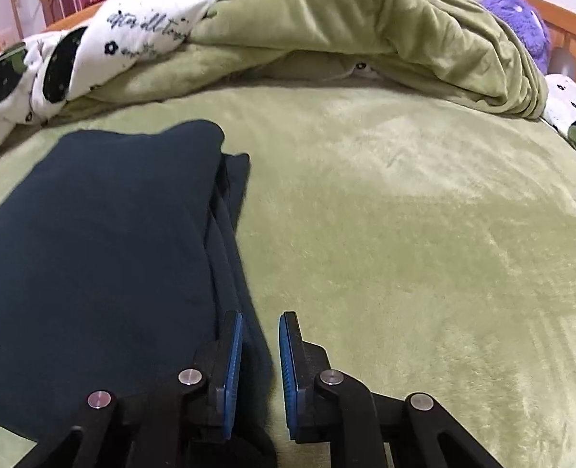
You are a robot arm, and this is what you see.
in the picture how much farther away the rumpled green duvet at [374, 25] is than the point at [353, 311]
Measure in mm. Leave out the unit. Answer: 199
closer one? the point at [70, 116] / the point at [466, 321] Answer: point at [466, 321]
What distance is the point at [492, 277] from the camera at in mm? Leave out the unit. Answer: 198
